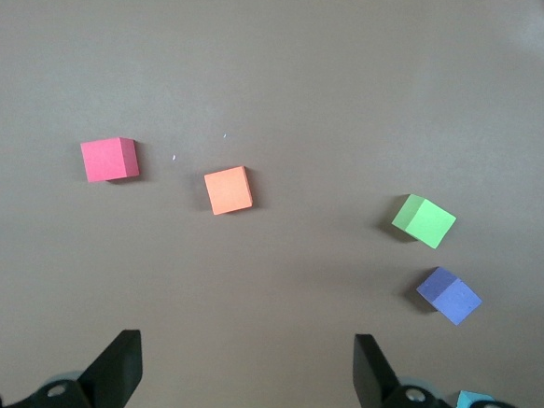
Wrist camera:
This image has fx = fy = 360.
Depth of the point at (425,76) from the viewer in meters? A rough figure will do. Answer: roughly 0.60 meters
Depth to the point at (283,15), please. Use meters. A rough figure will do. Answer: roughly 0.59 meters
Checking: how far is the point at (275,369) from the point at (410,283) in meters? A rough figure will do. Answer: roughly 0.29 meters
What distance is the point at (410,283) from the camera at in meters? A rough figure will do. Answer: roughly 0.64 meters
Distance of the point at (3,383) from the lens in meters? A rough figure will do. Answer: roughly 0.63 meters
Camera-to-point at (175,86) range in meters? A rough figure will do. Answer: roughly 0.59 meters
